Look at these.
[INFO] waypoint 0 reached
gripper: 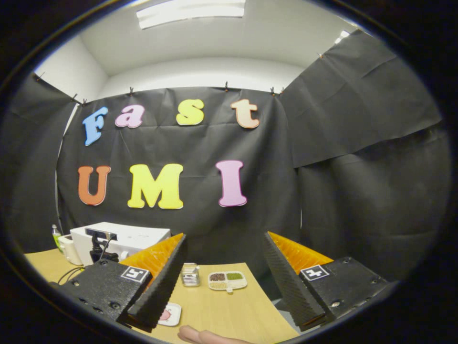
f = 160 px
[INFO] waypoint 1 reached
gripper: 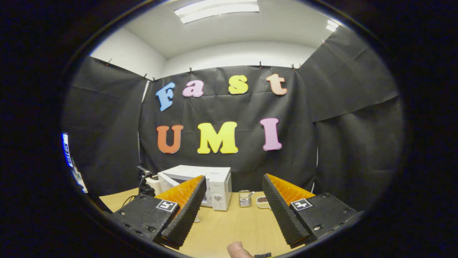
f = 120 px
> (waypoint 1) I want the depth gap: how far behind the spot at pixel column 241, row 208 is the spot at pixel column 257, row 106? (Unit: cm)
Around 42.9 cm
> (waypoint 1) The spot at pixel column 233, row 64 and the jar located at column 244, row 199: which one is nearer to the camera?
The jar located at column 244, row 199
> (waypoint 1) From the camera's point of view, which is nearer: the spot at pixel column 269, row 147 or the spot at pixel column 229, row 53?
The spot at pixel column 269, row 147
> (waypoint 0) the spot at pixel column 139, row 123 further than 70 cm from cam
Yes
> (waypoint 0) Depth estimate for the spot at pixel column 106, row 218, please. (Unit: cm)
Around 68.8 cm
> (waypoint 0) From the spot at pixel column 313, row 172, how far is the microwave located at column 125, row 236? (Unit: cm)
Around 102.1 cm
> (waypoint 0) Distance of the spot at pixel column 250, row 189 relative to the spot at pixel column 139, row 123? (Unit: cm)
Around 90.5 cm
